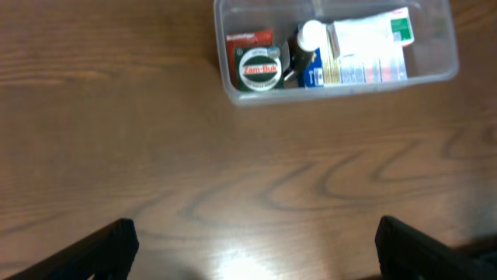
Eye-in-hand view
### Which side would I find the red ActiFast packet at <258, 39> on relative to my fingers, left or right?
Confirmed: right.

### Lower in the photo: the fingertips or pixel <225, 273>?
Pixel <225, 273> is lower in the photo.

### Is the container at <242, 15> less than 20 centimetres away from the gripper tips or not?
no

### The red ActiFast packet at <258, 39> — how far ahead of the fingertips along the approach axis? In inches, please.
12.4 inches or so.

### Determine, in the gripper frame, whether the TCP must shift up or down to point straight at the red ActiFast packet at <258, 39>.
Go up.

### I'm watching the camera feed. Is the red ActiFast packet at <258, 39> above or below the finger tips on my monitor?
The red ActiFast packet at <258, 39> appears above the finger tips in the photo.

